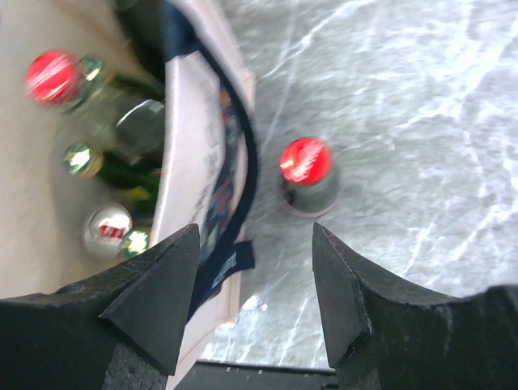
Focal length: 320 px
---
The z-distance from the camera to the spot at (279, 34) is 444 mm.
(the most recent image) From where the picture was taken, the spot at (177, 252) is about 114 mm away.
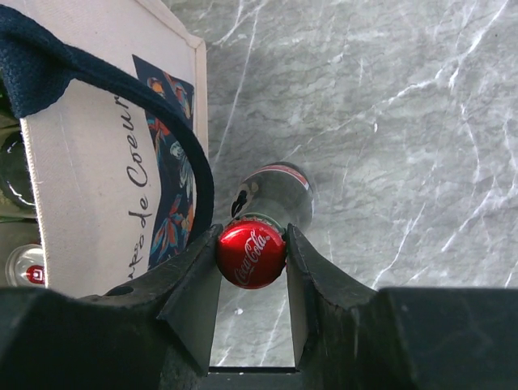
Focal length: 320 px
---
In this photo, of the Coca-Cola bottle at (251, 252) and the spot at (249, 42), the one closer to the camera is the Coca-Cola bottle at (251, 252).
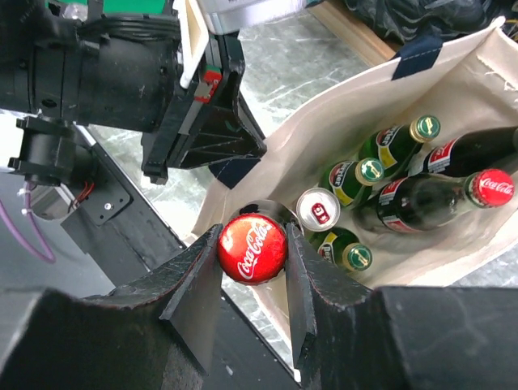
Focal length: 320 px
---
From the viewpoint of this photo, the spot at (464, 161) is 329 mm away.
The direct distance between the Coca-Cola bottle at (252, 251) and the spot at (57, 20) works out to 134 mm.
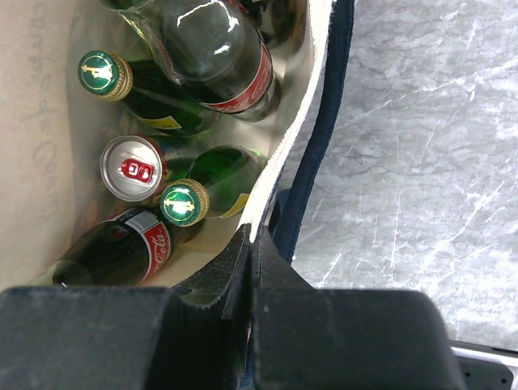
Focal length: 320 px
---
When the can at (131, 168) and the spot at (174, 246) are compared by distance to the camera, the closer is the can at (131, 168).
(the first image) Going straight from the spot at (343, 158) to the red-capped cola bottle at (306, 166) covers 254 mm.
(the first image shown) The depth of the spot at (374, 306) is 65 mm.
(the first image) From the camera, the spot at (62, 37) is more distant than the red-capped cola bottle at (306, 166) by 110 mm.
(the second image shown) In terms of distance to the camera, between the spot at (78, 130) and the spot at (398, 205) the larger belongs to the spot at (398, 205).
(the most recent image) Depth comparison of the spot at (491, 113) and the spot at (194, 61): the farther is the spot at (491, 113).
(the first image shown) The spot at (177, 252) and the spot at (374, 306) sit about 73 mm from each other.
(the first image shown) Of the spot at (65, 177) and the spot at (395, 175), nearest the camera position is the spot at (65, 177).
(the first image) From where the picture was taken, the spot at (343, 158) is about 416 mm away.
